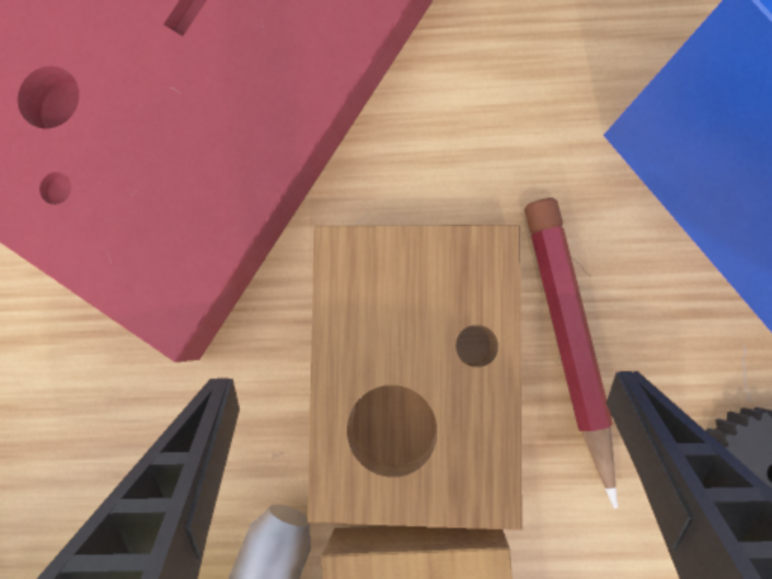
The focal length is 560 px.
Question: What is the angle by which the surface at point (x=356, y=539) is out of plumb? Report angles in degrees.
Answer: About 0°.

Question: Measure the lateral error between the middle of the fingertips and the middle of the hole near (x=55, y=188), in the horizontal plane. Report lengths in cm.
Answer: About 12.5 cm.

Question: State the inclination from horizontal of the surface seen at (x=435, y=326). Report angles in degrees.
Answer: About 0°.

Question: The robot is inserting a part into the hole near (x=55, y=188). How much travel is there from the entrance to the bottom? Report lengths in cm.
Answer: About 0.4 cm.

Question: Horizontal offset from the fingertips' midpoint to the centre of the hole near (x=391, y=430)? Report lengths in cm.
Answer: About 1.6 cm.

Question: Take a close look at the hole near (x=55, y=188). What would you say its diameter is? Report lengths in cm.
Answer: About 1.0 cm.

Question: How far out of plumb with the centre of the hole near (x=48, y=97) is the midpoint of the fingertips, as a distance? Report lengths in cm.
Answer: About 14.3 cm.

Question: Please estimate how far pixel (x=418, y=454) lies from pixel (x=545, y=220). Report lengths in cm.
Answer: About 7.9 cm.

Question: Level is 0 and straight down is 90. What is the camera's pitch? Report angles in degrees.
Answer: About 84°.

